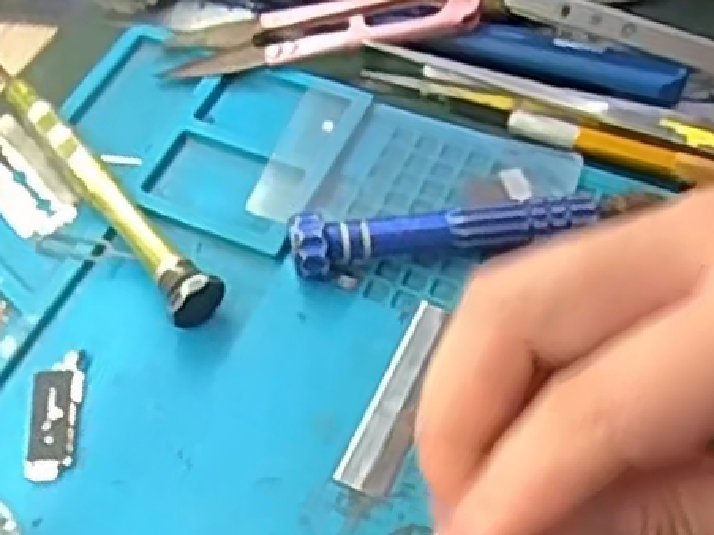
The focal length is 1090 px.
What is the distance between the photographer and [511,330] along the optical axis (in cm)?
21.4

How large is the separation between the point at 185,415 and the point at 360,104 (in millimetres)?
115

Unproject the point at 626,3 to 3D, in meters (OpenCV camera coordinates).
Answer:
(0.087, -0.087, 0.367)

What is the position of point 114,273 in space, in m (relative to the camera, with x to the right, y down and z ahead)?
(-0.067, 0.002, 0.296)

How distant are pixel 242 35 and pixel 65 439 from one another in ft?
0.49

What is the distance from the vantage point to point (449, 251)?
30.1 cm

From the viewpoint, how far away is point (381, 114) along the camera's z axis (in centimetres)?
33.4

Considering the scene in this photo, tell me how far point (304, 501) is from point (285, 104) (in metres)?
0.13

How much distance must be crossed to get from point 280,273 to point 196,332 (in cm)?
2.8

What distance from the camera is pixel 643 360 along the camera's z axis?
0.20 metres

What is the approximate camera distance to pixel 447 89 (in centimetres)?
34.0

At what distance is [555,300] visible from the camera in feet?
0.70

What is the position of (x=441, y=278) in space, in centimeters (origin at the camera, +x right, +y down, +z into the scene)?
(2.2, 0.3, 30.1)

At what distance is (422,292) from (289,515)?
0.07m

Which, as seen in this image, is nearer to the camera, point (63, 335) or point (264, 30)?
point (63, 335)

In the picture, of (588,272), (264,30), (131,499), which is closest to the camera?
(588,272)

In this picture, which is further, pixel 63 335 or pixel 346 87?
pixel 346 87

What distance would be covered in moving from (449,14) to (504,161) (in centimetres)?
5.2

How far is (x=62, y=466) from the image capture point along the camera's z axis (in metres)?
0.26

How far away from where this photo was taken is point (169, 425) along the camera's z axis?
0.891 feet

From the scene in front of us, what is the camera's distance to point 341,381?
0.28m

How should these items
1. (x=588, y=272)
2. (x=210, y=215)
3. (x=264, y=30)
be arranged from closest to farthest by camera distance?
(x=588, y=272), (x=210, y=215), (x=264, y=30)
